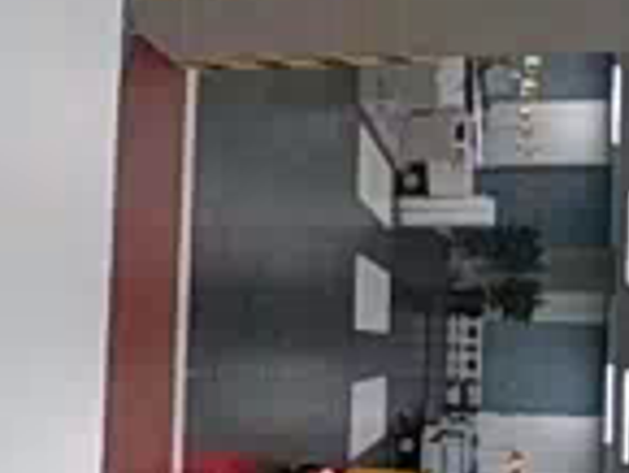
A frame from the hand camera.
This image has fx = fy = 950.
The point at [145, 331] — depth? 9.3 ft
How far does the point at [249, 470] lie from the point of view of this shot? 13.3 ft
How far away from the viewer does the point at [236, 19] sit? 8.4 ft
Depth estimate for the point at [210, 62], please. 9.7 ft
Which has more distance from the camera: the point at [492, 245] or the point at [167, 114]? the point at [492, 245]
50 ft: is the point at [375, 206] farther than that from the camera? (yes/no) no
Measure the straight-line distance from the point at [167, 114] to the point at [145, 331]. 2.3 ft
